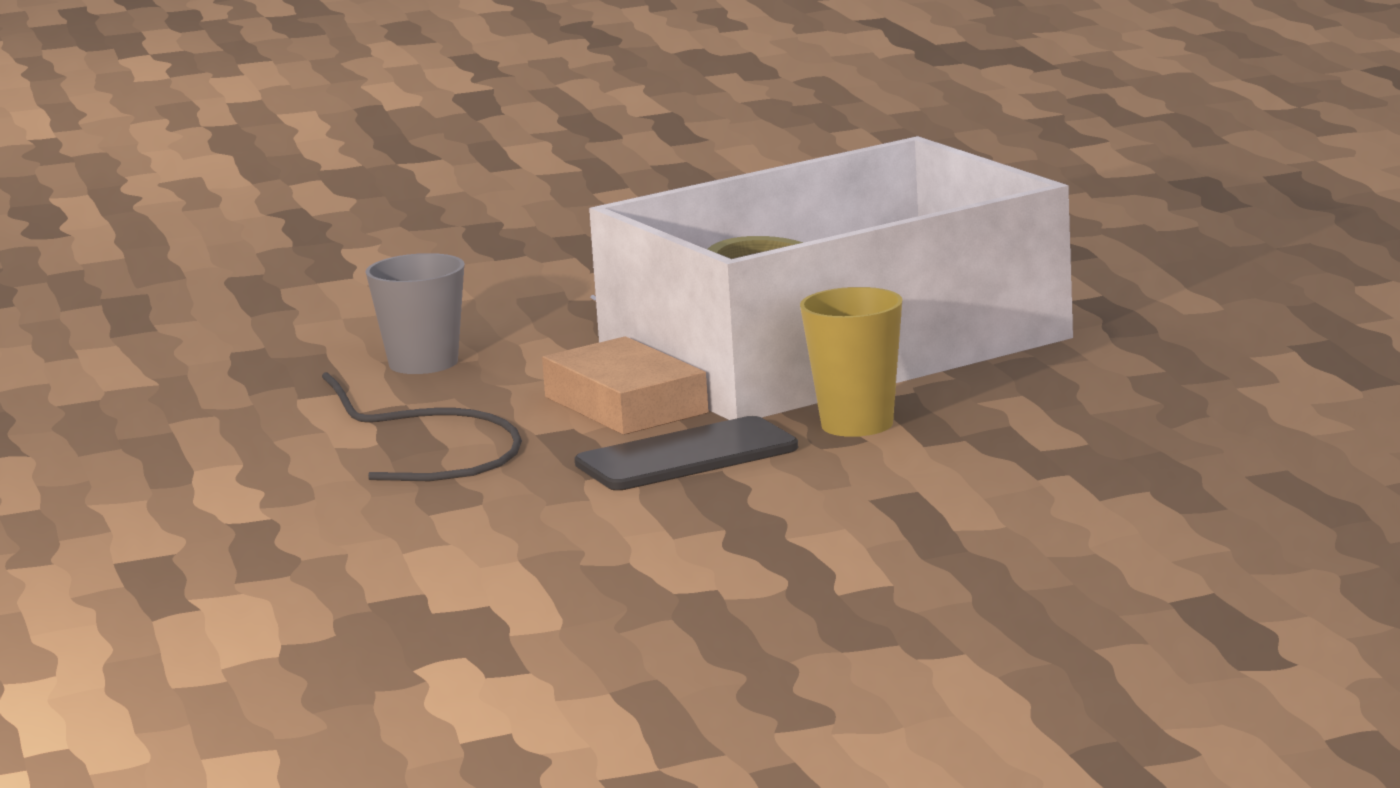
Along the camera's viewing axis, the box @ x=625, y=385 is 2.66m out.
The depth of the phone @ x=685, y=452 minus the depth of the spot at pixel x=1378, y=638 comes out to 0.37m.
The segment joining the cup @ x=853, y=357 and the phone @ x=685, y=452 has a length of 0.14m.
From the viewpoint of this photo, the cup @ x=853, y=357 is 2.59m away.
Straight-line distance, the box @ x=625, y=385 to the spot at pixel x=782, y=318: 0.12m.
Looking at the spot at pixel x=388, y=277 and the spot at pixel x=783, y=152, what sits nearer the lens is the spot at pixel x=388, y=277.
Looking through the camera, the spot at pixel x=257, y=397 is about 2.79m away.
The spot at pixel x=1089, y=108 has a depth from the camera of 3.46m.
